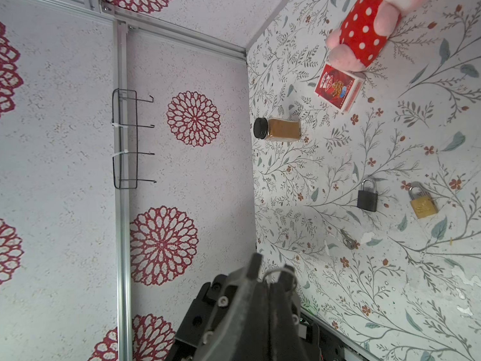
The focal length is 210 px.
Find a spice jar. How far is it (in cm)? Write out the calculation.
Location: (273, 129)
Edges: (253, 128), (300, 131)
Apparent span = √((300 - 253)² + (131 - 128)²) = 47 px
Physical span ≈ 11.1 cm
Distance = focal length × physical span / apparent span = 210 × 11.1 / 47 = 49.6 cm
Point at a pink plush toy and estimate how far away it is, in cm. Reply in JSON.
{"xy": [356, 43], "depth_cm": 30.9}
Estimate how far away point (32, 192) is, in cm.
48.4
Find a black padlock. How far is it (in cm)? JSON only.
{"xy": [366, 197], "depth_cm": 35.6}
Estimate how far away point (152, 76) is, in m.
0.637
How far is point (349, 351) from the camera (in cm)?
40.2
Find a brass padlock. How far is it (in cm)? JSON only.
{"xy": [422, 204], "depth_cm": 28.8}
